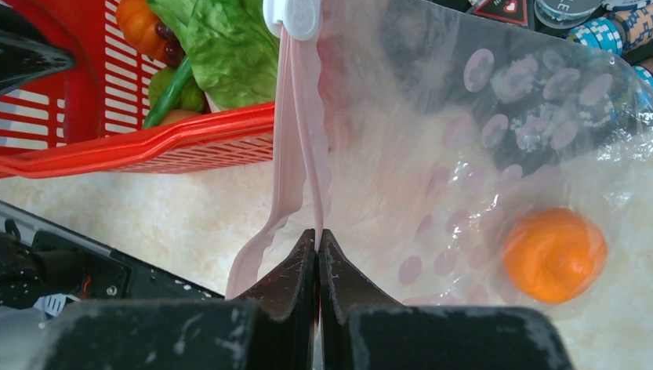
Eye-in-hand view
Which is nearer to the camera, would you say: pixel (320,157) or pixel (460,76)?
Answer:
pixel (320,157)
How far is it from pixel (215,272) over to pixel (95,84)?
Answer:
roughly 10.4 in
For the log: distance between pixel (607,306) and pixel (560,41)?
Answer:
roughly 10.0 in
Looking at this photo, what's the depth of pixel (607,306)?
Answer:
roughly 12.7 in
